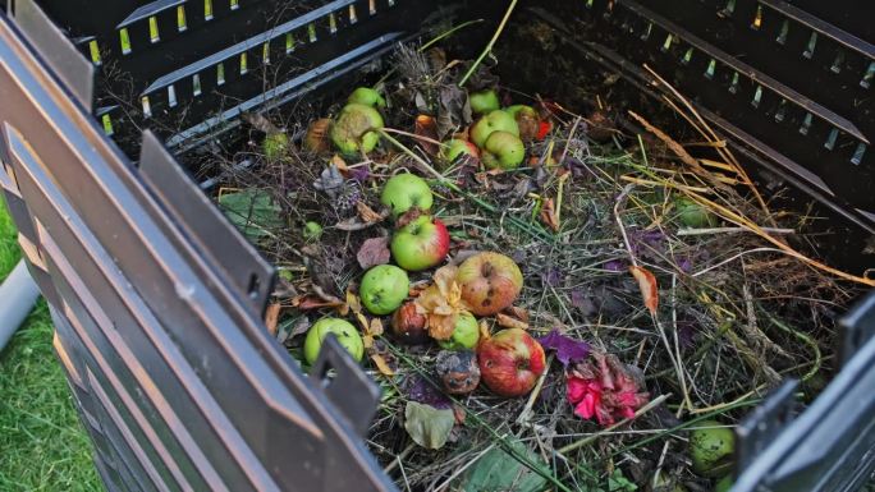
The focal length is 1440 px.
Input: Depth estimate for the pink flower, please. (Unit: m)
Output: 1.53 metres
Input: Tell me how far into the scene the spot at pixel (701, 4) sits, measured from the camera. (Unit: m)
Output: 1.65 metres
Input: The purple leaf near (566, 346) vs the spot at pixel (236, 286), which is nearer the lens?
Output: The spot at pixel (236, 286)
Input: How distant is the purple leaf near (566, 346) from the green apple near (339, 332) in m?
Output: 0.25 metres
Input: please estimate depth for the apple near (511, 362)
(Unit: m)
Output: 1.50 metres
